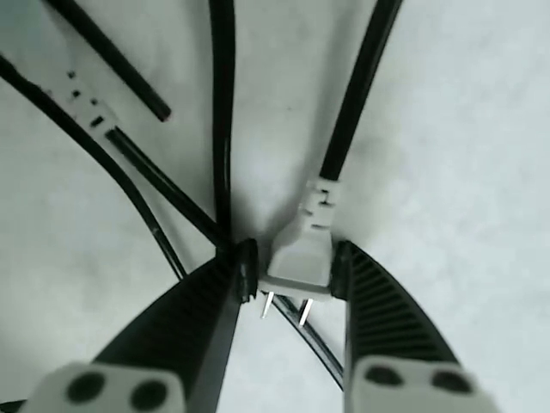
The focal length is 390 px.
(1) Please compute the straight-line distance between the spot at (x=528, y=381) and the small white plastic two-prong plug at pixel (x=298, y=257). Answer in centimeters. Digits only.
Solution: 10
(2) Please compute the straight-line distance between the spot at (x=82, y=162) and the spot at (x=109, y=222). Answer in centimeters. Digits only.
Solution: 2
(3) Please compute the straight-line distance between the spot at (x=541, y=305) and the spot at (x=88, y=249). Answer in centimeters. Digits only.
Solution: 15
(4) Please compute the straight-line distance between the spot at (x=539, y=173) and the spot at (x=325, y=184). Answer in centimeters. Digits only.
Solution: 6
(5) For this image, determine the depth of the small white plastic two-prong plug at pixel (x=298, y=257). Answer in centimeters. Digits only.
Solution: 12
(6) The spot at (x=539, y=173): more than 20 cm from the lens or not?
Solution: No
